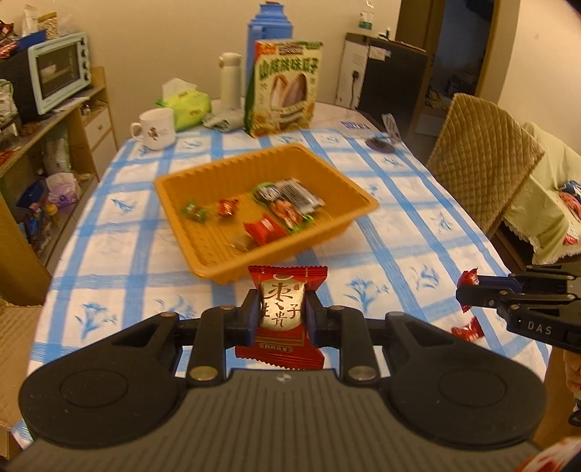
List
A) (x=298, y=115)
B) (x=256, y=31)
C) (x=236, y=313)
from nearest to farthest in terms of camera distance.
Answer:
(x=236, y=313) < (x=256, y=31) < (x=298, y=115)

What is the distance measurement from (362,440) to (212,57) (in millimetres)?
1398

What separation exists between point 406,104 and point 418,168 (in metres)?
0.623

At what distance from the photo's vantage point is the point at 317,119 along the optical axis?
30.81 inches

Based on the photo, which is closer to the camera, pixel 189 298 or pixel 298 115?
pixel 189 298

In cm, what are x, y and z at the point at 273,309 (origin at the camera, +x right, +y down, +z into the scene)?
(-0.5, 4.0, 13.2)

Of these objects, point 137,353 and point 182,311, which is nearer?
point 137,353

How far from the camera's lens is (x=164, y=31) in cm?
92.8

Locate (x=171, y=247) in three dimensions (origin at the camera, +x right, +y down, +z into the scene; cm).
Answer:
(-16.1, 2.5, 36.8)

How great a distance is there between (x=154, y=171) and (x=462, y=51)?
485.9 cm

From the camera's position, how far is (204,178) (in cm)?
41.8

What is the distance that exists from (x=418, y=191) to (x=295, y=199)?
297mm

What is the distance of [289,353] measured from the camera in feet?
0.444

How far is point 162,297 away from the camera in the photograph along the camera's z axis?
1.009 feet

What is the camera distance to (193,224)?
405mm

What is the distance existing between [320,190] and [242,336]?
1.282 feet

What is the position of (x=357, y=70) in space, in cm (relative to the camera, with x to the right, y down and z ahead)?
(31.8, -69.0, 99.5)

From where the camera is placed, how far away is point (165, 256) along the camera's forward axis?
355 mm

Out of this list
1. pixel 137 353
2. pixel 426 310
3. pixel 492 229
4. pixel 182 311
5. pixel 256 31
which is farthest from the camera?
pixel 492 229

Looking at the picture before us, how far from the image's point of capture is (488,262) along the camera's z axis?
1.308 ft

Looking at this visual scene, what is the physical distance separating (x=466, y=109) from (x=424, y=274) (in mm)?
829

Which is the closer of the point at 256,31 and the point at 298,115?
the point at 256,31

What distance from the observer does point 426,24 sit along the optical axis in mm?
1813
